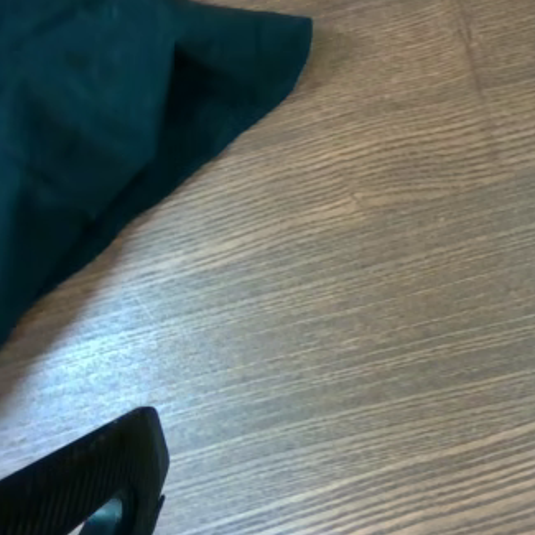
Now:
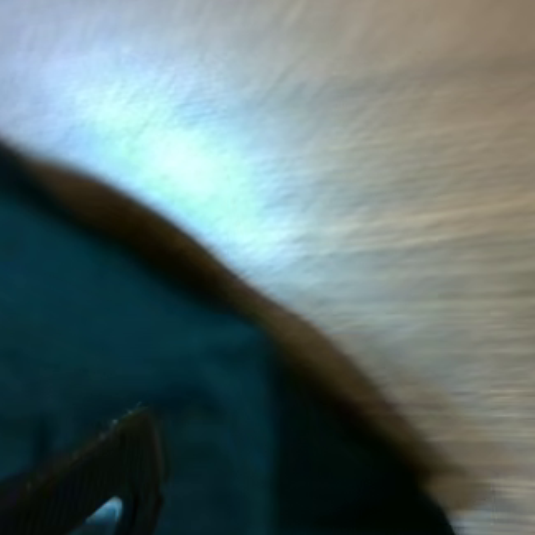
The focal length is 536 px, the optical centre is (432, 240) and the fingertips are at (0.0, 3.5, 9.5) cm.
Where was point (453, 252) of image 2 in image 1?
[253, 262]
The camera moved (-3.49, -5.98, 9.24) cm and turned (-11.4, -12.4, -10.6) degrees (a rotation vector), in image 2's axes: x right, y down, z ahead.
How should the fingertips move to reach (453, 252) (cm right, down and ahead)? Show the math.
Same point in image 1: (253, 262)
Lens distortion: small
Without the rotation = (253, 262) rotated by (11.4, 12.4, 10.6) degrees = (382, 134)
Shift in y = 134 − 252 = -118 px
Pixels from centre = 134 − 240 = -106 px
Depth = (focal length × move down − pixels from centre × move ahead) ÷ shift = (536 × (-5.98) − (-106) × 9.24) ÷ (-118) = (-3205.28 − (-979.44)) ÷ (-118) = -2225.84 ÷ (-118) = 18.9 cm
Right of the camera = (x − centre x) × depth ÷ focal length = (453 − 432) × 18.9 ÷ 536 = 0.7 cm
Down from the camera = (y − centre y) × depth ÷ focal length = (252 − 240) × 18.9 ÷ 536 = 0.4 cm
Offset = (right, down, depth) − fingertips = (0.7, 0.4, 18.9) − (0.0, 3.5, 9.5) = (0.7, -3.1, 9.4) cm
Between the fingers? no
